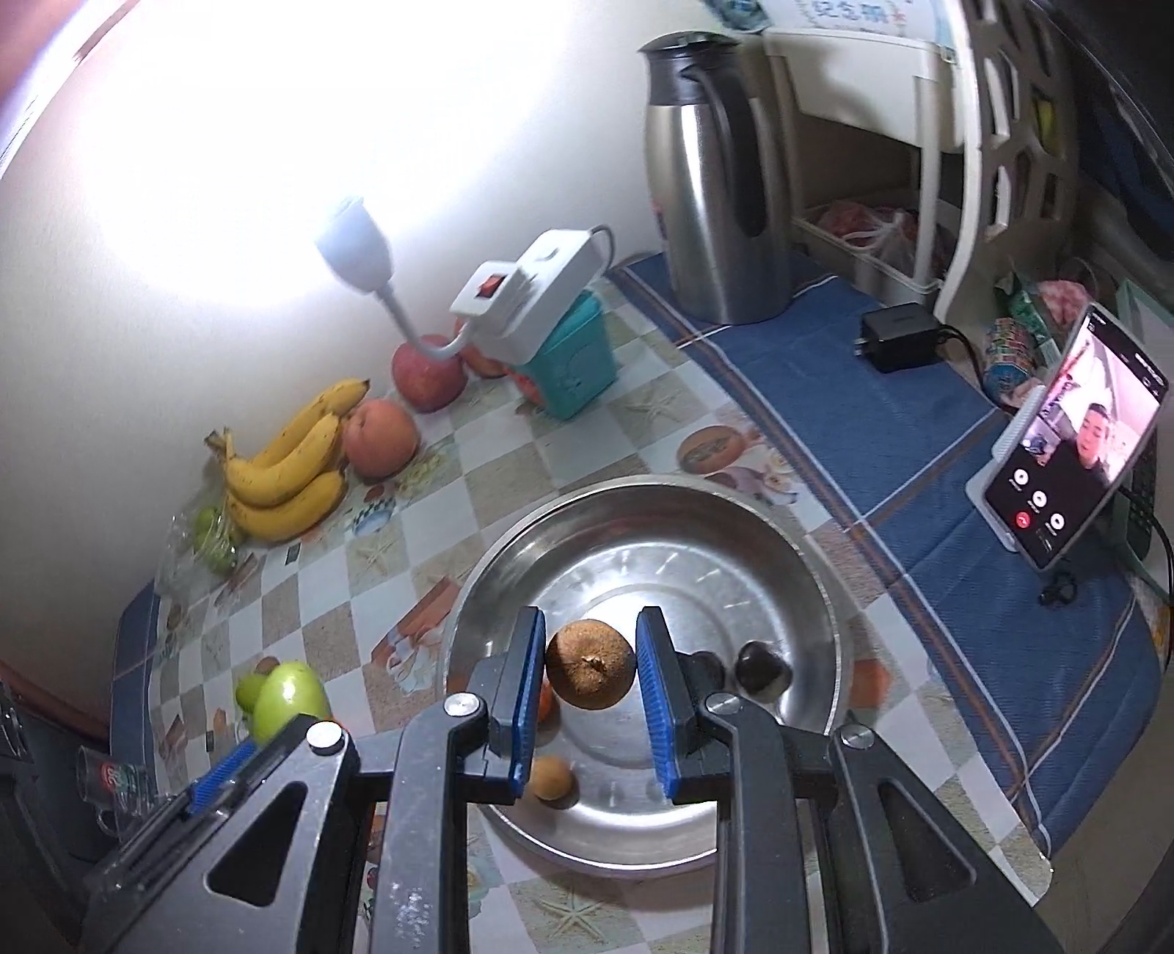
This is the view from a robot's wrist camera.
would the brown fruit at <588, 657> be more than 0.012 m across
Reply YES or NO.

YES

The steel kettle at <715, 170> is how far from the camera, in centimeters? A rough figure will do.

27 cm

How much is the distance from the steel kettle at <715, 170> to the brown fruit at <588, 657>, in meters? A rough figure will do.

0.36 m

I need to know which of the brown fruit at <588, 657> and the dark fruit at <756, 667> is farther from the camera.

the dark fruit

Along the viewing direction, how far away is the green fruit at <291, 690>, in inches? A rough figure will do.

5 in

